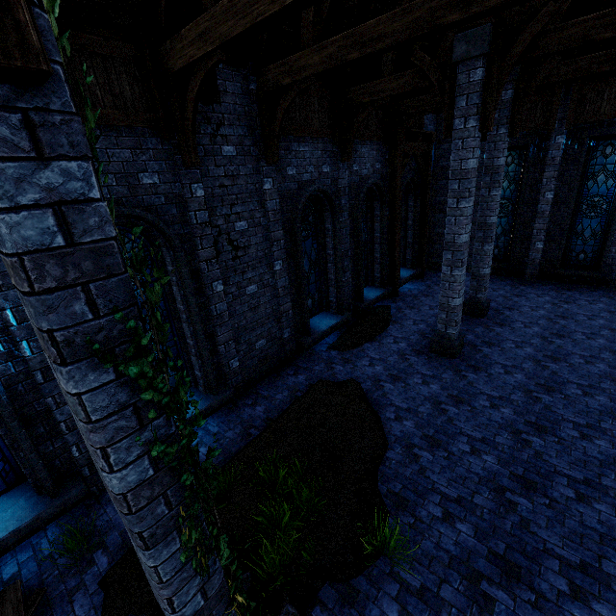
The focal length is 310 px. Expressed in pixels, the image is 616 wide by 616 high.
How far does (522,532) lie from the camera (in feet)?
14.3

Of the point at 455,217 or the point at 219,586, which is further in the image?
the point at 455,217

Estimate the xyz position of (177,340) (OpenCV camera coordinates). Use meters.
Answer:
(-2.82, 0.70, 6.65)

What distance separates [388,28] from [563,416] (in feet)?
25.2

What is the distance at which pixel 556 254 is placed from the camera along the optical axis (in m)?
12.7

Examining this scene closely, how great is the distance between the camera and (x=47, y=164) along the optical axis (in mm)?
1431

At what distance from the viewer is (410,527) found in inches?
179

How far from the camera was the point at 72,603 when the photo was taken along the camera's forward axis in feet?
13.3

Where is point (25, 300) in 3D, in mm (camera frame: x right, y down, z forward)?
(-1430, -37, 1559)

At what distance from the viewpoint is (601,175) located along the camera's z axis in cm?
1130

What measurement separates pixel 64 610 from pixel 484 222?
40.2ft

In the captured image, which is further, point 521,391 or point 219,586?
point 521,391

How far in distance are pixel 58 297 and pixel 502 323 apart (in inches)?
452

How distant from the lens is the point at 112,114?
183 inches

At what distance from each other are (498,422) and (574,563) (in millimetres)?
2528

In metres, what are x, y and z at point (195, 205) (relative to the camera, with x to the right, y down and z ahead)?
(-2.16, -1.97, 5.92)

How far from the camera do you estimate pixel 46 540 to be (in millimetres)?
4855

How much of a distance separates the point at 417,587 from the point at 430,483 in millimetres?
1560

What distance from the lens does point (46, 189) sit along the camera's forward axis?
145cm

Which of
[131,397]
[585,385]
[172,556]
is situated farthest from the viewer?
[585,385]

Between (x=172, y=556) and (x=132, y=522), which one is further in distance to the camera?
(x=172, y=556)

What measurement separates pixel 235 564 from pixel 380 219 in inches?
425

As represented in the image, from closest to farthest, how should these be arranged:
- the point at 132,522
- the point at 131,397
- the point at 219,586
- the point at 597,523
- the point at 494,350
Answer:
the point at 131,397 < the point at 132,522 < the point at 219,586 < the point at 597,523 < the point at 494,350
